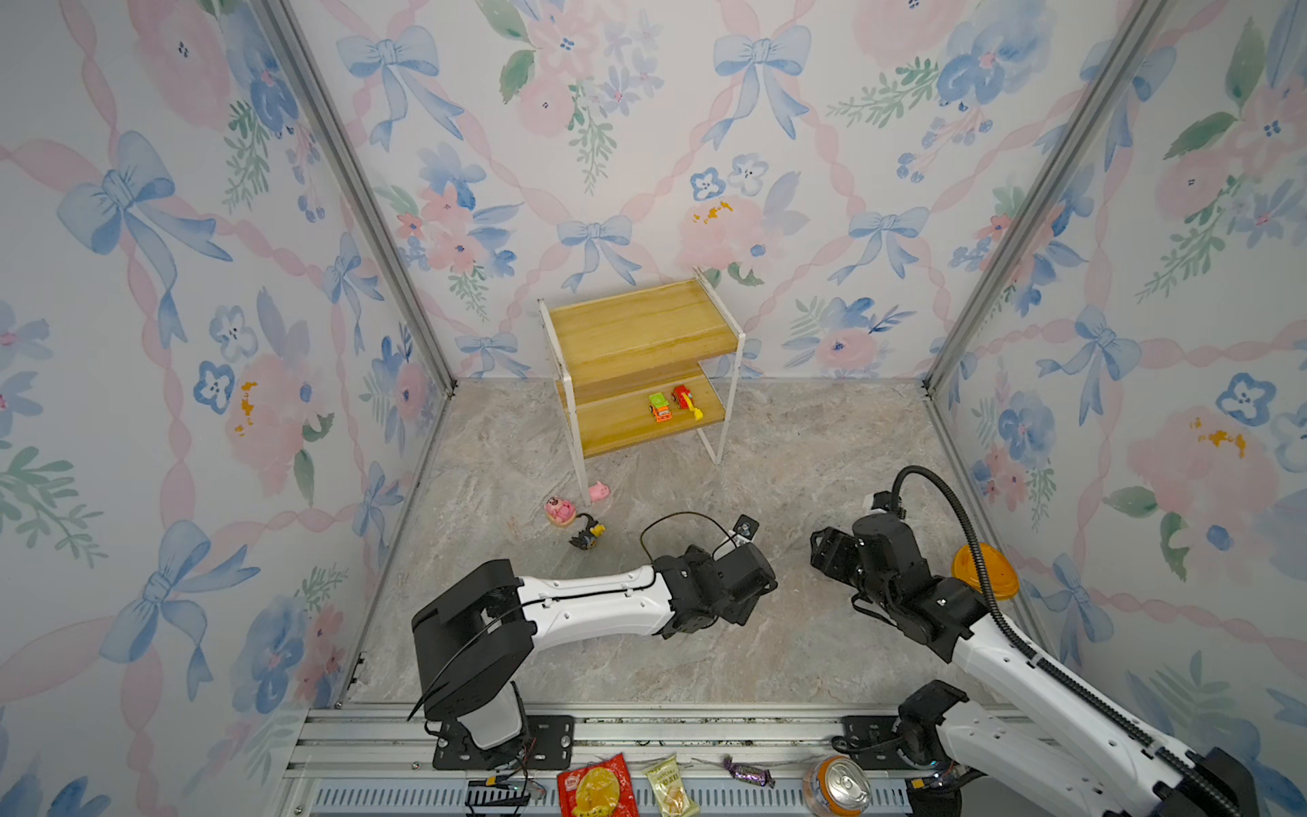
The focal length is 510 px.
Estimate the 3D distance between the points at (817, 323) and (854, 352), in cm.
14.0
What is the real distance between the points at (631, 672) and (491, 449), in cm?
55.5
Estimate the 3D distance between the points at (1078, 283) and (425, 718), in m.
1.101
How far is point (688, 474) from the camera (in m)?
1.069
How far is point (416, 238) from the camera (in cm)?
98.0
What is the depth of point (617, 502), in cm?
102.7
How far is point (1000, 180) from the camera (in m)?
0.897
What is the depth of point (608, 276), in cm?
105.3
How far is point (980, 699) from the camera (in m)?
0.804
